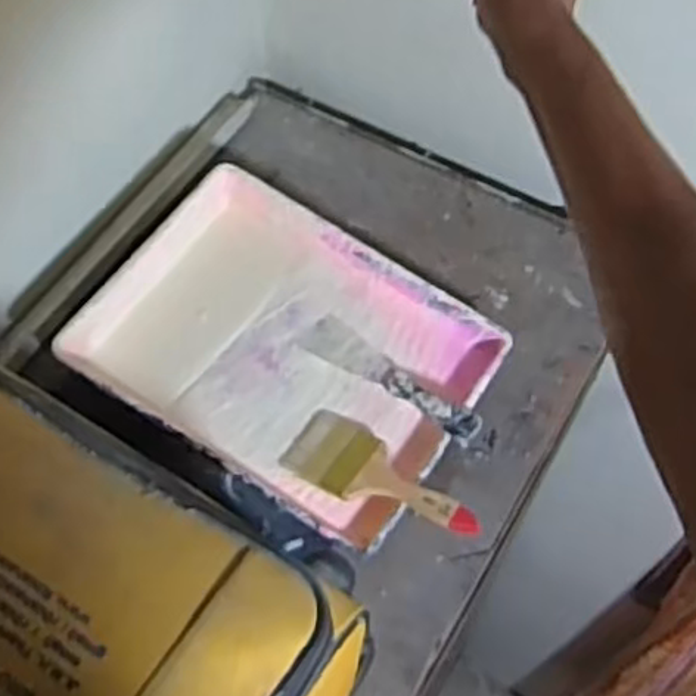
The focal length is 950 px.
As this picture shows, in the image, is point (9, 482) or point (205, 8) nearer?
point (9, 482)

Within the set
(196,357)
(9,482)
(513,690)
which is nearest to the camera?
(9,482)

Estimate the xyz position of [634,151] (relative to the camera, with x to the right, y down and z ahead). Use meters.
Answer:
(0.113, -0.077, 0.386)

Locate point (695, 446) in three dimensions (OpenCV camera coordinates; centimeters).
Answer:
(12.7, 3.6, 35.2)

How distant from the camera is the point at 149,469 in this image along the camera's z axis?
0.651m

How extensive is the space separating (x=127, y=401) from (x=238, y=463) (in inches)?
4.67

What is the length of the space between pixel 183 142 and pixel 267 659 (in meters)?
0.715

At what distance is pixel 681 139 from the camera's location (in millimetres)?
968

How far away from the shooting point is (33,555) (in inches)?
22.55

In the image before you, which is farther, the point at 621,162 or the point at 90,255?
the point at 90,255

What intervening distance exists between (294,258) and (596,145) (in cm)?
67.2

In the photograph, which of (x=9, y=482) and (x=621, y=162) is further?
(x=9, y=482)

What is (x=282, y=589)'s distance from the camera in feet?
1.933

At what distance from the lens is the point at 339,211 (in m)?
1.105

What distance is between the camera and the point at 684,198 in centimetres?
37.4

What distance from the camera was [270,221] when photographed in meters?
1.035

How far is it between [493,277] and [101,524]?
58.8 centimetres

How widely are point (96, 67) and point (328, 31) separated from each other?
0.298 meters

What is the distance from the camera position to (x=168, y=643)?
554 mm

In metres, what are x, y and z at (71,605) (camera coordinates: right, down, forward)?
(-0.165, 0.153, 0.555)

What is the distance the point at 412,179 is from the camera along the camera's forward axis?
1.129 m

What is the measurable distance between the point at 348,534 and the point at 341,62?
0.588m

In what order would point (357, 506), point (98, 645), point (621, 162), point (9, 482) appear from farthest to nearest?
point (357, 506)
point (9, 482)
point (98, 645)
point (621, 162)
